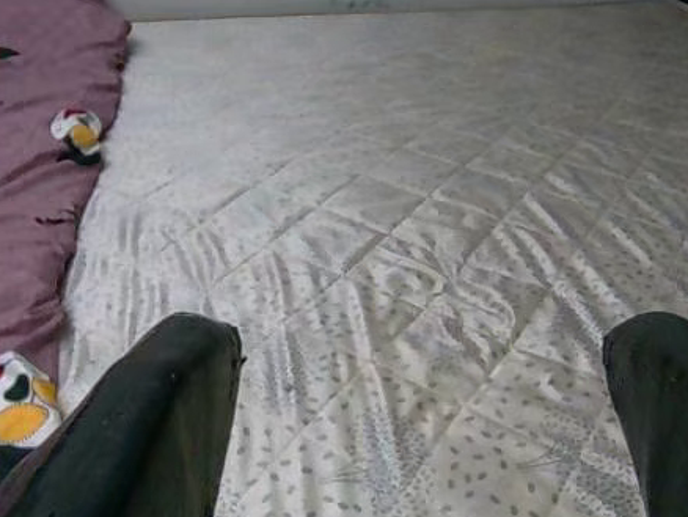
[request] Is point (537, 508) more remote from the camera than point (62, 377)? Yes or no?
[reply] No.
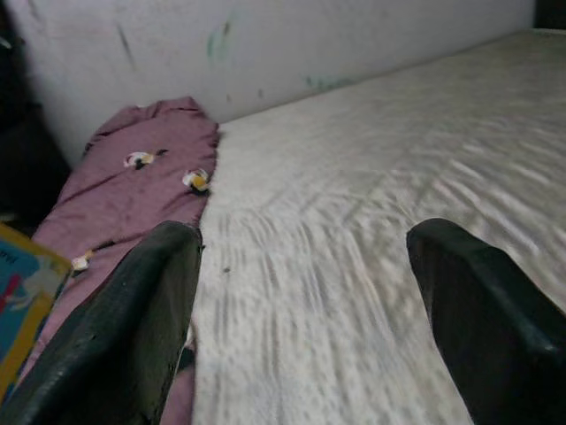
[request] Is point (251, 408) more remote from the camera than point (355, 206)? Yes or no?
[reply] No.
